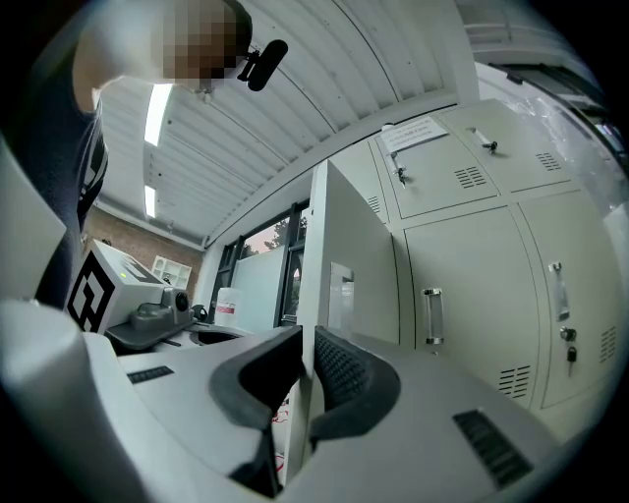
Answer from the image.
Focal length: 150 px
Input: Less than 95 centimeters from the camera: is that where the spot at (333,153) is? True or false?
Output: false
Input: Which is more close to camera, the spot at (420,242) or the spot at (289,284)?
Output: the spot at (420,242)
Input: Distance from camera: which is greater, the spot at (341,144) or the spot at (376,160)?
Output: the spot at (341,144)
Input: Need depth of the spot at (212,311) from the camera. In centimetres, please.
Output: about 281 centimeters
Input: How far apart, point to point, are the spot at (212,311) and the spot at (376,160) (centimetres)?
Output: about 374 centimeters
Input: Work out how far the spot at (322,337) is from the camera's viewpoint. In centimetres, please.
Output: about 10 centimeters
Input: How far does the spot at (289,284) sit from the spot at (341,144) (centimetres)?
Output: about 155 centimeters
